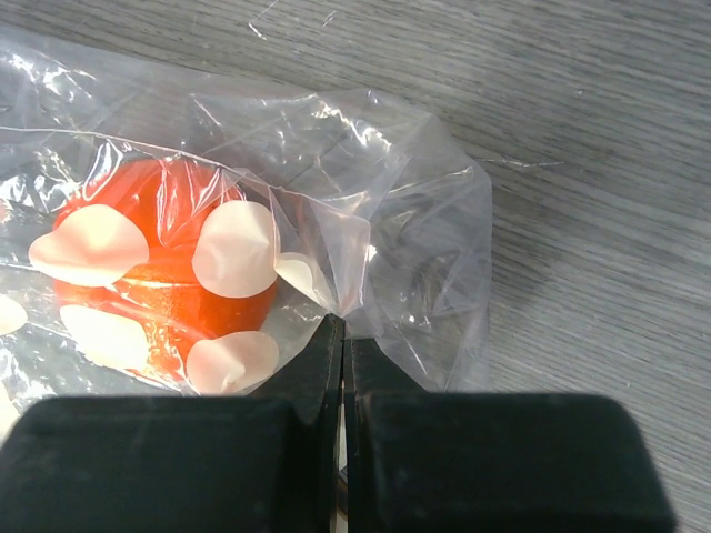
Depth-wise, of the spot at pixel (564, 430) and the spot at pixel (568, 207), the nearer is the spot at pixel (564, 430).
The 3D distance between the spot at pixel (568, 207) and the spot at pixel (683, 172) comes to 3.2 centimeters.
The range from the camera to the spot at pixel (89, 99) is 17.3 centimeters.
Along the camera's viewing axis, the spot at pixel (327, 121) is 15.2 centimeters out.
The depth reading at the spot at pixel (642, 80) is 12.2 centimeters.
